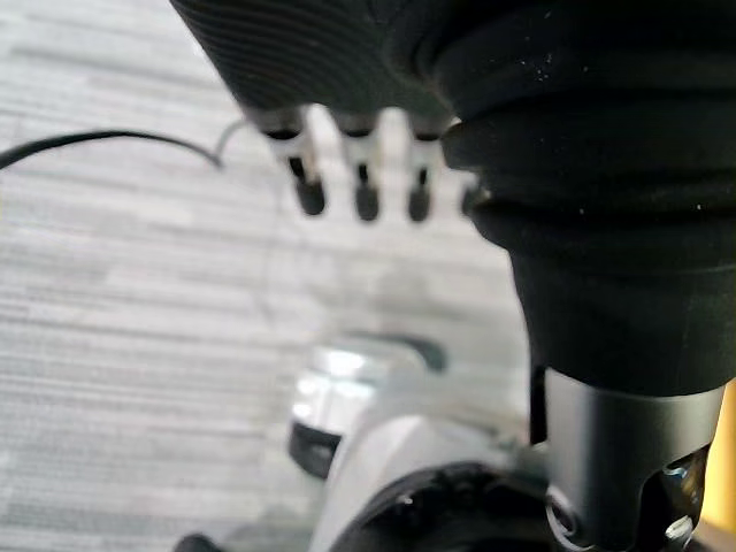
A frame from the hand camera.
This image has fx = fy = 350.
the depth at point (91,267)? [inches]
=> 21.1 in
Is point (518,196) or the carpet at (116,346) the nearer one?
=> point (518,196)
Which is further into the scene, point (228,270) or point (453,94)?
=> point (228,270)
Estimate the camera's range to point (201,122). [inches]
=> 23.3 in
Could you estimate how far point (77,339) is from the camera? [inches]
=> 20.4 in
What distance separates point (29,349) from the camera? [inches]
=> 20.0 in
